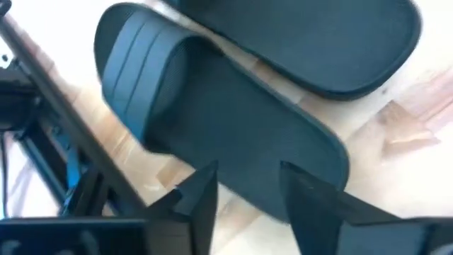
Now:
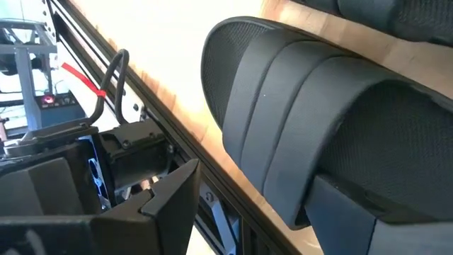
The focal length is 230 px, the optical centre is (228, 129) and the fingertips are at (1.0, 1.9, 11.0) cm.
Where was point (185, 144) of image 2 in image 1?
[55, 101]
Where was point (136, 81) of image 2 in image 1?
[13, 36]
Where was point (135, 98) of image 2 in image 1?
[7, 50]
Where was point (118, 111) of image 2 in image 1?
out of view
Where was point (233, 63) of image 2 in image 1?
[118, 28]
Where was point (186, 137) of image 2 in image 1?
[58, 96]
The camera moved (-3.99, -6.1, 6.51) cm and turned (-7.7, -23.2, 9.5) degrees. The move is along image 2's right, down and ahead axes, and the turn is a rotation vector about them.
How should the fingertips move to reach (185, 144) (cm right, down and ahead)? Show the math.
Same point in image 1: (55, 101)
Lens distortion: small
With the camera's turn undone = (55, 101) rotated by (7.7, 23.2, -9.5) degrees = (166, 94)
Parallax in y = 94 - 144 = -50 px
Pixels from centre = 94 - 129 = -35 px
Depth = (focal length × move down - pixels from centre × move ahead) / parallax = (230 × (-6.1) - (-35) × 6.51) / (-50) = (-1403 - (-227.85)) / (-50) = -1175.15 / (-50) = 23.5 cm
Right of the camera = (x - centre x) × depth / focal length = (185 - 228) × 23.5 / 230 = -4.4 cm
Down from the camera = (y - centre y) × depth / focal length = (144 - 129) × 23.5 / 230 = 1.5 cm
From the fingertips = (right, down, depth) - fingertips = (-4.4, 1.5, 23.5) - (1.0, 1.9, 11.0) = (-5.4, -0.4, 12.5) cm
Is that point where the fingertips would close? no
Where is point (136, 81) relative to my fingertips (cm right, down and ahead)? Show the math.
Same point in image 1: (13, 36)
Lens distortion: small
With the camera's turn undone = (13, 36) rotated by (7.7, 23.2, -9.5) degrees = (128, 49)
Parallax in y = 49 - 81 = -32 px
Pixels from centre = 49 - 129 = -80 px
Depth = (focal length × move down - pixels from centre × move ahead) / parallax = (230 × (-6.1) - (-80) × 6.51) / (-32) = (-1403 - (-520.8)) / (-32) = -882.2 / (-32) = 27.6 cm
Right of the camera = (x - centre x) × depth / focal length = (136 - 228) × 27.6 / 230 = -11.0 cm
Down from the camera = (y - centre y) × depth / focal length = (81 - 129) × 27.6 / 230 = -5.8 cm
From the fingertips = (right, down, depth) - fingertips = (-11.0, -5.8, 27.6) - (1.0, 1.9, 11.0) = (-12.0, -7.7, 16.6) cm
Is that point where the fingertips would close? no
